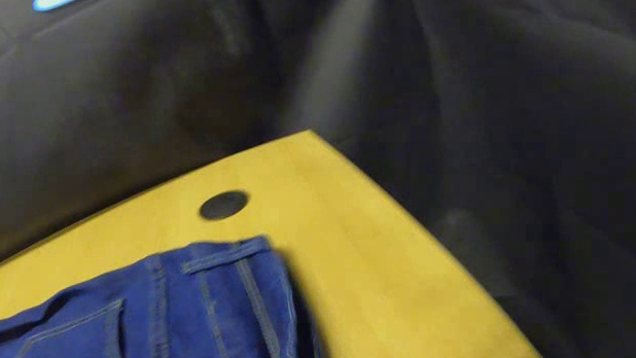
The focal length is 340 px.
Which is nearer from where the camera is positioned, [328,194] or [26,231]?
[328,194]

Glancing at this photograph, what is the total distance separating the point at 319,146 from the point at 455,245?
0.477 meters

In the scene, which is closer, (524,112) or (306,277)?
(306,277)

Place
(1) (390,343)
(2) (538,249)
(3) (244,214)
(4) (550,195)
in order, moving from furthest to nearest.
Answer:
(2) (538,249), (4) (550,195), (3) (244,214), (1) (390,343)

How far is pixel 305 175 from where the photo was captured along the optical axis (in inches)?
14.42

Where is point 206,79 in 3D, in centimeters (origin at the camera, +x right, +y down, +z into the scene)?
(-14.4, -16.1, 41.4)

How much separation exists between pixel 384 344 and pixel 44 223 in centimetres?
51.1

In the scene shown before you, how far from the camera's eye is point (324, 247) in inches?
9.66

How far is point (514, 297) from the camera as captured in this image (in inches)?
23.53

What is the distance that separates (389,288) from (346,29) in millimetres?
453

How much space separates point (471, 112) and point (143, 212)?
21.86 inches

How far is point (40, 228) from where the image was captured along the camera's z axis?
14.76 inches

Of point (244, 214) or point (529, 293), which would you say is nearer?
point (244, 214)

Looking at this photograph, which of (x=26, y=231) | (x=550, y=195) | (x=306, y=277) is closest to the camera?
(x=306, y=277)

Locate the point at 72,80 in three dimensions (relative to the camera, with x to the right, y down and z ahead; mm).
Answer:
(-304, -173, 325)

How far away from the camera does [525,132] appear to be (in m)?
0.458

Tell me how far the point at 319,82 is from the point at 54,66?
0.384 m

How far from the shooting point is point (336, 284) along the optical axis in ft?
0.681

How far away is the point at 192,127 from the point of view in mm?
432

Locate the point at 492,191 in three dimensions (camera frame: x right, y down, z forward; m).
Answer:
(0.342, 0.009, 0.584)

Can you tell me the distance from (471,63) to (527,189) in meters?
0.260

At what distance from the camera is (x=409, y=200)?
2.205ft

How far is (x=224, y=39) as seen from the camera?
15.82 inches
